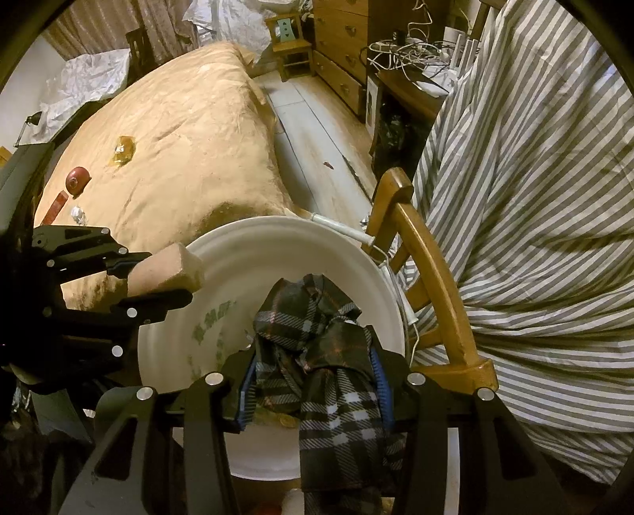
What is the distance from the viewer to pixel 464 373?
182 millimetres

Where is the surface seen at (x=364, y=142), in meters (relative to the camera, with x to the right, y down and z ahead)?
(0.225, -0.602, 1.038)

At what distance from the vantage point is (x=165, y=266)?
147 mm

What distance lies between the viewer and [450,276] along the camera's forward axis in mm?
233

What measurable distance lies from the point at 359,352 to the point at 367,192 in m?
0.90

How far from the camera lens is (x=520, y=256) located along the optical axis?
1.259 ft

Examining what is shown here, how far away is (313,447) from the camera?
69 millimetres

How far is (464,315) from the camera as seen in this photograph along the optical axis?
8.37 inches

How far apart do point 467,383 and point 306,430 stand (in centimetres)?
18.5

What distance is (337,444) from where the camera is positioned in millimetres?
69

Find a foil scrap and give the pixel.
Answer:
(78, 215)

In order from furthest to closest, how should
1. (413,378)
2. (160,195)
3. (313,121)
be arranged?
(313,121), (160,195), (413,378)

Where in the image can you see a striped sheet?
(534, 237)

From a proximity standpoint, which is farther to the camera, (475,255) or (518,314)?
(475,255)

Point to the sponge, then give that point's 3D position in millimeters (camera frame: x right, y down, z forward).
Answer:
(166,269), at (-105, 1, 146)

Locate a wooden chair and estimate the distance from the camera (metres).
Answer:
[428, 277], 0.246 metres

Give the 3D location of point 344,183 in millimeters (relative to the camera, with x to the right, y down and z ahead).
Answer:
(110, -343, 937)

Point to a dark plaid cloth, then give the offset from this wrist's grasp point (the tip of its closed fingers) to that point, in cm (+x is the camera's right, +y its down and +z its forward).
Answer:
[317, 340], offset (-0.1, -0.4, -2.4)

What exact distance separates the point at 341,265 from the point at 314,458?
202mm

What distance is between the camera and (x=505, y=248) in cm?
41.1

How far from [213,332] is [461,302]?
327 mm

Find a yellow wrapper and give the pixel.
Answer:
[122,150]

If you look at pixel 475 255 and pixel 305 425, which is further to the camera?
pixel 475 255
